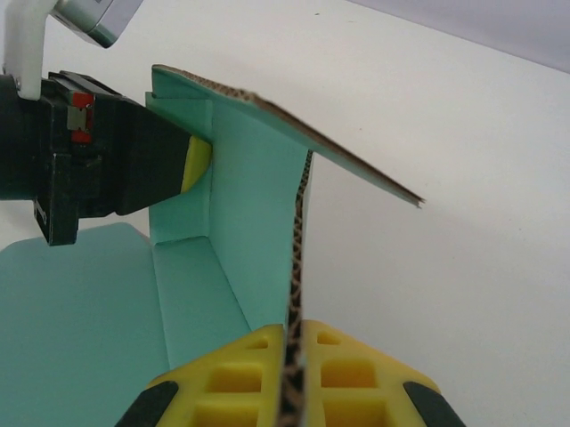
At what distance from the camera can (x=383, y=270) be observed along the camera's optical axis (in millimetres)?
244

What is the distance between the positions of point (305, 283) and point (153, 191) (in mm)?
119

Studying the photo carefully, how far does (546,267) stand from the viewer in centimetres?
24.6

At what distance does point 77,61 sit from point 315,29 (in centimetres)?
27.3

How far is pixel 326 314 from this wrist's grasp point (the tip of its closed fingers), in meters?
0.139

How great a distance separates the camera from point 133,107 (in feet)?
0.483

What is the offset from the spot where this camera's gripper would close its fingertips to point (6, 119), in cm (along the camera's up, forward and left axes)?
(7.0, 3.3, 10.4)

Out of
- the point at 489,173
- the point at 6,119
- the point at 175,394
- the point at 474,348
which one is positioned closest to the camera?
the point at 175,394

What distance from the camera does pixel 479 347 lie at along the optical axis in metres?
0.216

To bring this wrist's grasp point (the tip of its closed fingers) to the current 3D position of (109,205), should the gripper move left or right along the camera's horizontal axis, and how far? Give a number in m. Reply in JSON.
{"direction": "left", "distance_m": 0.082}

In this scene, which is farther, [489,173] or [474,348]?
[489,173]

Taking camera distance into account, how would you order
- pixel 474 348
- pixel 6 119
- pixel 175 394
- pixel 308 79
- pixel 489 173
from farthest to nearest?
pixel 308 79, pixel 489 173, pixel 474 348, pixel 6 119, pixel 175 394

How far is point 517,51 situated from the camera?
40.0cm

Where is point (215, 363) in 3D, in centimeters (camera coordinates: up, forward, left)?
(-3.1, 7.1, 1.5)

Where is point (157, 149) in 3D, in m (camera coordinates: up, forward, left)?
(0.030, 0.162, 0.061)

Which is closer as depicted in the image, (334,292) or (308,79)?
(334,292)

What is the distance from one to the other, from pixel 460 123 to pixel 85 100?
312mm

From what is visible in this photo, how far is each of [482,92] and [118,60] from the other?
1.273ft

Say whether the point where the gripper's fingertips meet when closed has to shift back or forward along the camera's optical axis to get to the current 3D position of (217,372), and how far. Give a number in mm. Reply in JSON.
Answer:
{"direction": "back", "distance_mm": 24}

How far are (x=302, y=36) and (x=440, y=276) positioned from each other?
313mm

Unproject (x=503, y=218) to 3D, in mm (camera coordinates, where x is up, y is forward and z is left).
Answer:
(-4, 269, -169)

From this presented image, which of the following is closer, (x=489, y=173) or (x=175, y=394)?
(x=175, y=394)

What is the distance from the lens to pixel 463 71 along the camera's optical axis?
1.210 ft

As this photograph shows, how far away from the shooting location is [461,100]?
34.4 centimetres

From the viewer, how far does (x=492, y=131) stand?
1.053 feet

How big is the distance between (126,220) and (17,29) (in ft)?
0.535

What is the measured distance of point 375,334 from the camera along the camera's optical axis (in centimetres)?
22.0
